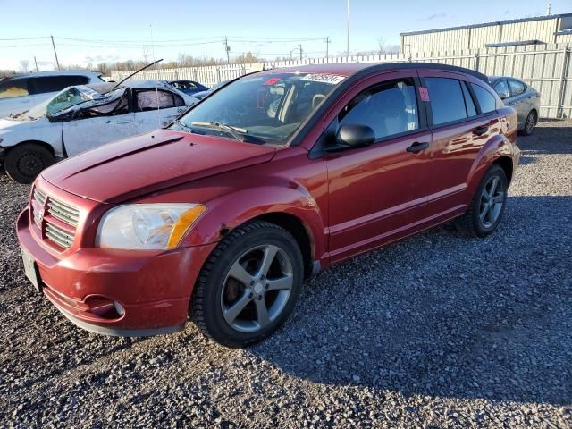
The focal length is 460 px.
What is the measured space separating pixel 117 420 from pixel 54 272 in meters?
0.88

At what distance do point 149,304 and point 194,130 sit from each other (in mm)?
1623

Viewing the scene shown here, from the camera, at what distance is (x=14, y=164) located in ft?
23.7

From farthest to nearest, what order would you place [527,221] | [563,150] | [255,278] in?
[563,150]
[527,221]
[255,278]

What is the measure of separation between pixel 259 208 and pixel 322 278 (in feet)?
4.43

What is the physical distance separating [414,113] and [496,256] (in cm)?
163

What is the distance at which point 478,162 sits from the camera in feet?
14.6

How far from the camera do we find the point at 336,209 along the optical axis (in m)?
3.26

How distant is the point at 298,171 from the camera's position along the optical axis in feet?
9.87

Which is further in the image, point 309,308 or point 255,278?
point 309,308

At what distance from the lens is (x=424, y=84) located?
400 cm

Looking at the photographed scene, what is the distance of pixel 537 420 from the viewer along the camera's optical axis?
7.71ft

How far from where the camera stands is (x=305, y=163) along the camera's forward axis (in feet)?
10.0

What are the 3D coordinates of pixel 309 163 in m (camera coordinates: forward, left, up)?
(3.08, -0.16, 0.35)

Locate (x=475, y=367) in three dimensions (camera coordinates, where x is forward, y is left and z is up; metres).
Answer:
(2.74, -1.13, -0.92)

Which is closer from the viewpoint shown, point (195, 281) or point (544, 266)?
point (195, 281)

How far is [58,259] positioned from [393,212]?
2.44 meters

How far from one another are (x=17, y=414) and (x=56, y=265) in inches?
30.7

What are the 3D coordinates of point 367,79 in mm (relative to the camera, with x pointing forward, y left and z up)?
(3543, -633, 1048)

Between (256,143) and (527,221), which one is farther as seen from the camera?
(527,221)

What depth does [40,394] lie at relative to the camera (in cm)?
252

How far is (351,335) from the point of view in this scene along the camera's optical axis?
10.1 ft

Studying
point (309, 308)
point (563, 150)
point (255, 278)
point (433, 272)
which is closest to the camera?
point (255, 278)
